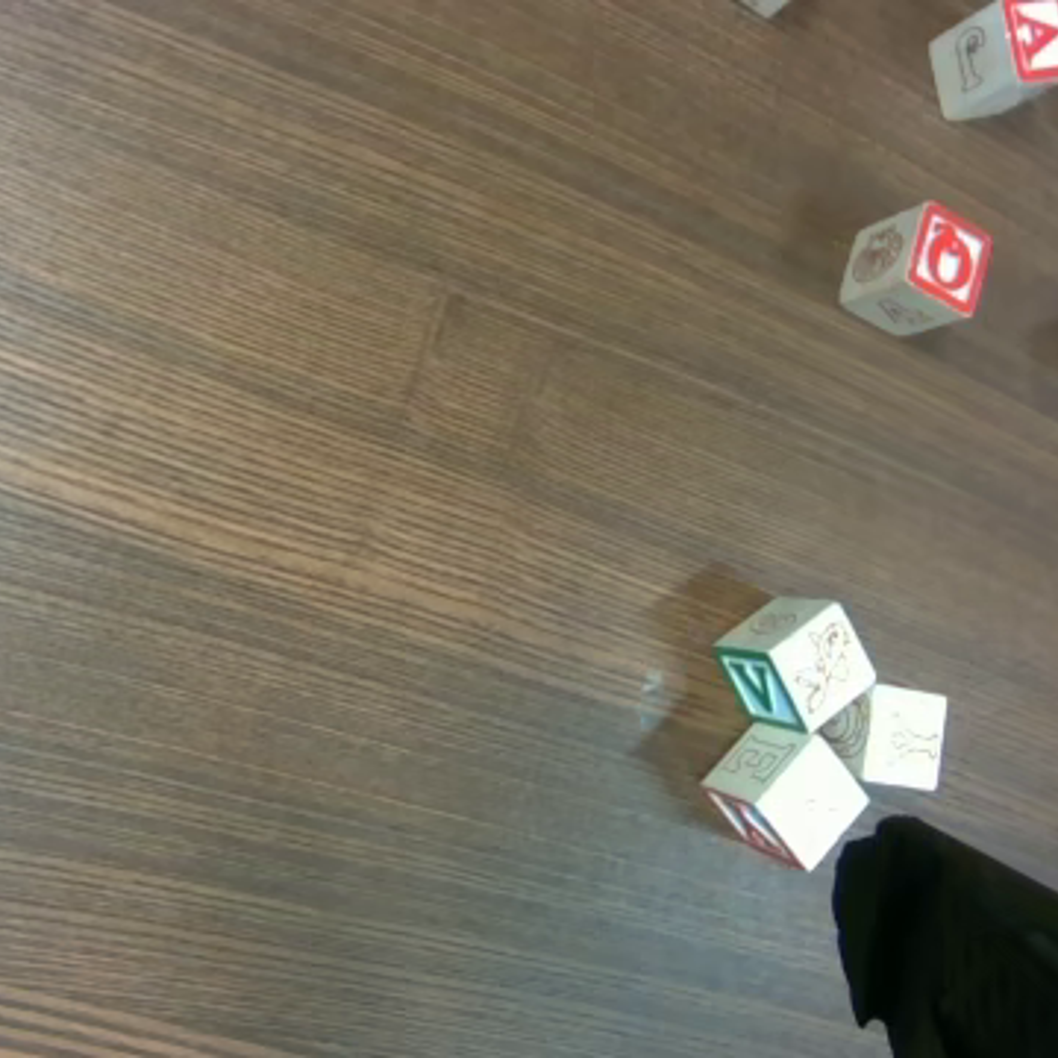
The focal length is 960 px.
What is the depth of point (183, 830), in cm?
25.7
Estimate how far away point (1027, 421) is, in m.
0.356
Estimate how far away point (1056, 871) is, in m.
0.352
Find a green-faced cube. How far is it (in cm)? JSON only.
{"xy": [794, 659], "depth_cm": 28.3}
